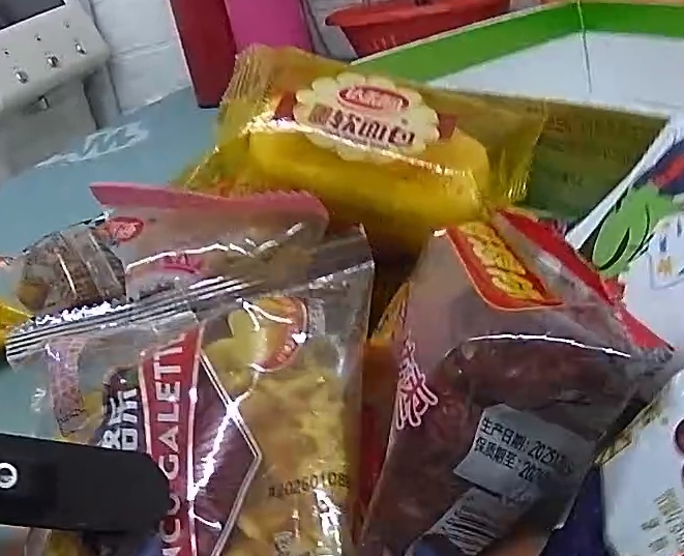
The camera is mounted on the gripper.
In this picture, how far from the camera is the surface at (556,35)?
Looks like 42.6 centimeters.
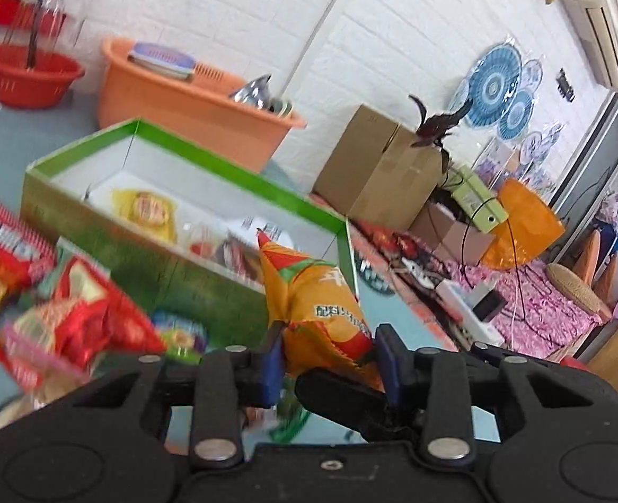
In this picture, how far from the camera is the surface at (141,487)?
Looks like 5.0 centimeters.
